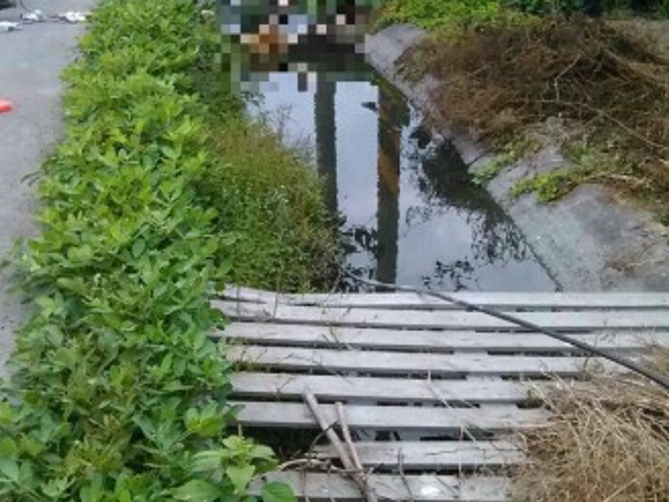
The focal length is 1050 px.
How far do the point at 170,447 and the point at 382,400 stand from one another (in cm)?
92

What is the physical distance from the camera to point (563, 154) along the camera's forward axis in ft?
19.1

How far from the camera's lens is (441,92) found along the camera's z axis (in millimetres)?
7157

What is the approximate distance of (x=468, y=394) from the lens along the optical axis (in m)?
3.34

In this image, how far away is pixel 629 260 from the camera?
15.5ft

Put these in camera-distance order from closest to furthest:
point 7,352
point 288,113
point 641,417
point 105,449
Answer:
point 105,449 < point 641,417 < point 7,352 < point 288,113

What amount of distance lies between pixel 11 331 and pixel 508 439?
1865 millimetres

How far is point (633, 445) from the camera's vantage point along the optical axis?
9.58ft

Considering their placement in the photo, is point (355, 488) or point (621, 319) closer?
point (355, 488)

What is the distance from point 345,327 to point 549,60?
349cm

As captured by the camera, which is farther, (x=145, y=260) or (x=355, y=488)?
(x=145, y=260)

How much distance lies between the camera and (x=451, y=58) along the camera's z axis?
736 cm

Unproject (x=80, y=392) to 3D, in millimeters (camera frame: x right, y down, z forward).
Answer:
(-678, 377, 2805)

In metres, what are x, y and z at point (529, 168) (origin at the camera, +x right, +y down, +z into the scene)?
(1.10, -0.47, 5.92)

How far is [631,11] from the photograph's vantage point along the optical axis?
8.63 metres

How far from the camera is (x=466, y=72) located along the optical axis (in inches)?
279

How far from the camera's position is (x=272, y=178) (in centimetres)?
530

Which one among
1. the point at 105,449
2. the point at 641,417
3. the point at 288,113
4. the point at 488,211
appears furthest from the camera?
the point at 288,113

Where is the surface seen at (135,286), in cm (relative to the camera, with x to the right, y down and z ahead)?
(-62, 11, 328)

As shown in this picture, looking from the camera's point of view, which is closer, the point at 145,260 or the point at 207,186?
the point at 145,260

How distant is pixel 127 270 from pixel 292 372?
25.7 inches

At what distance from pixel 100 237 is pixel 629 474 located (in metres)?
1.90

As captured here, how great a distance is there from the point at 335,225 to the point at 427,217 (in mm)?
581
